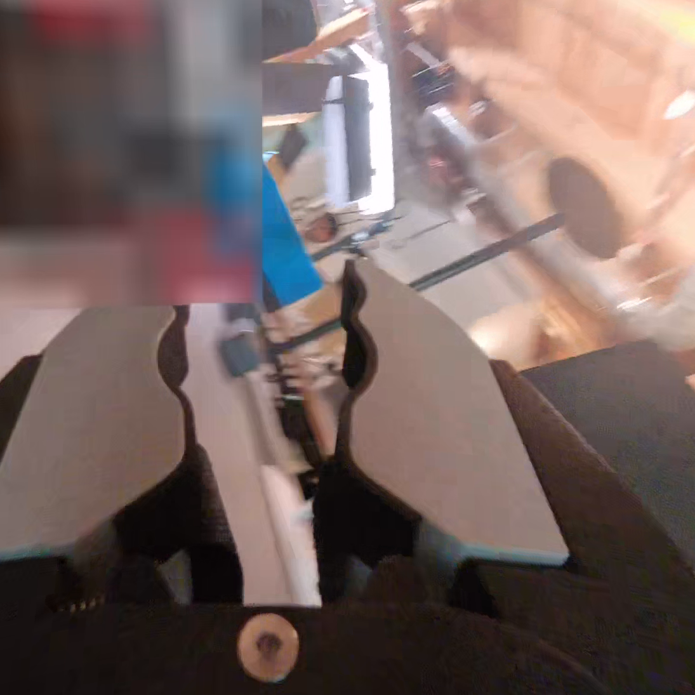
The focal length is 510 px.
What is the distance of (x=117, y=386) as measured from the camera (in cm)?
8.2

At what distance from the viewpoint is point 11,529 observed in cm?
6.1

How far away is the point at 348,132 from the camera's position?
0.93m

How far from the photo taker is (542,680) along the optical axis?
0.06m

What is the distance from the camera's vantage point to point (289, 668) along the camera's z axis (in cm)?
5.3
